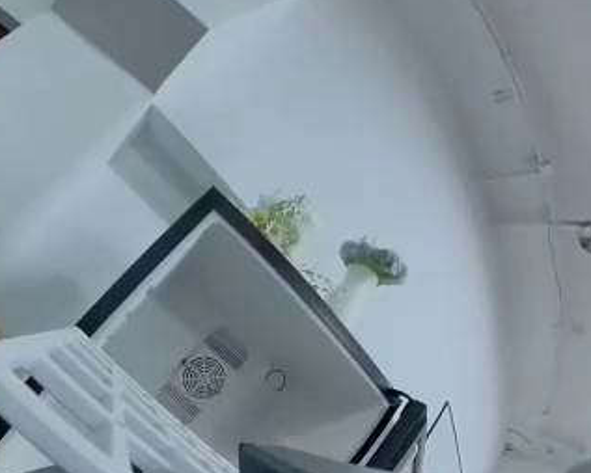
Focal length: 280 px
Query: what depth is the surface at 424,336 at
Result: Approximately 51.3 in
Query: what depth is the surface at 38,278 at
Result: Approximately 19.7 in
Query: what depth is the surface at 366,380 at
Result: Approximately 14.4 in
